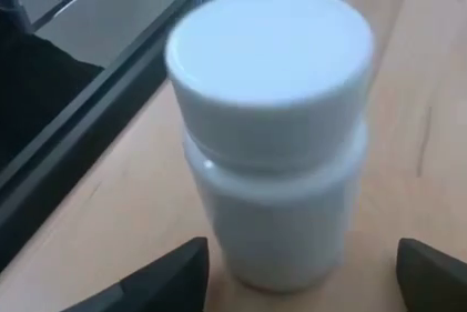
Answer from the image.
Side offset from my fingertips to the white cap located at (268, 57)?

left: 11 millimeters

